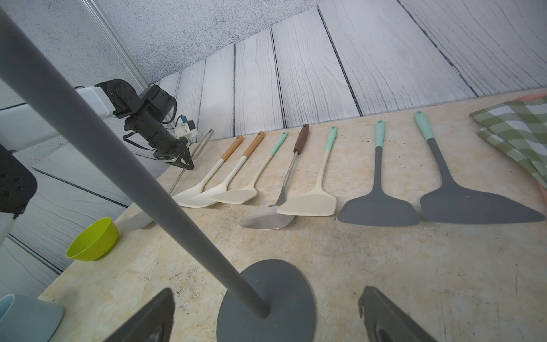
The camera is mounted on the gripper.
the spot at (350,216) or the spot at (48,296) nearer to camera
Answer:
spot at (350,216)
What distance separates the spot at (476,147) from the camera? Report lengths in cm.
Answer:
29.7
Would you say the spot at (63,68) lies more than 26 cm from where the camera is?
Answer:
Yep
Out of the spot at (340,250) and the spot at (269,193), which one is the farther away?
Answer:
spot at (269,193)
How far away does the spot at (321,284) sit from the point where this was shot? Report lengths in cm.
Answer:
24.9
